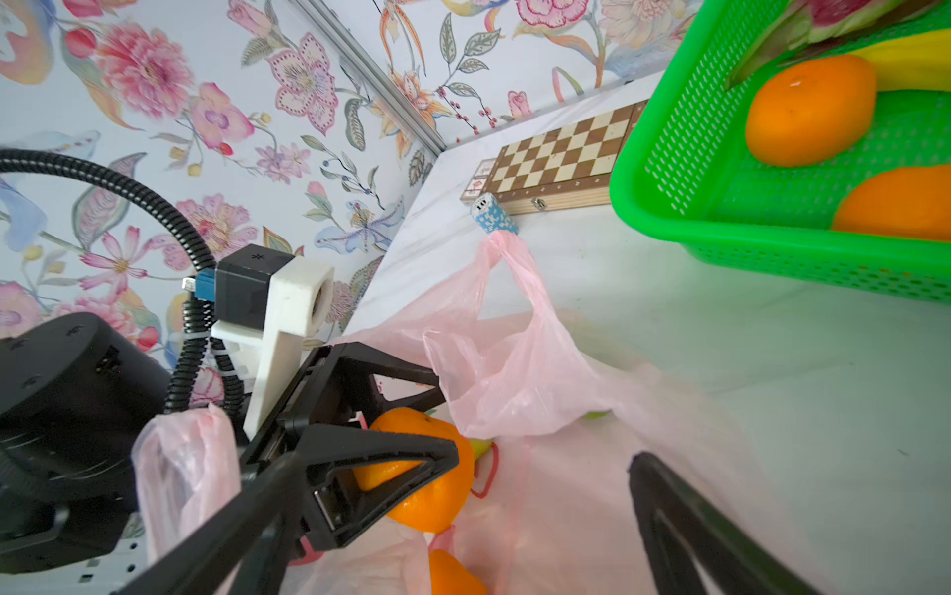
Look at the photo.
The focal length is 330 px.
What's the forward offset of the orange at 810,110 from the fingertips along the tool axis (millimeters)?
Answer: Roughly 203 mm ahead of the tips.
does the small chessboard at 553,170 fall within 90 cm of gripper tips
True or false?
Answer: true
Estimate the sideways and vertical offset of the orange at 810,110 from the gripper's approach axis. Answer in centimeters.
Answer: Go 26 cm to the right and 8 cm up.
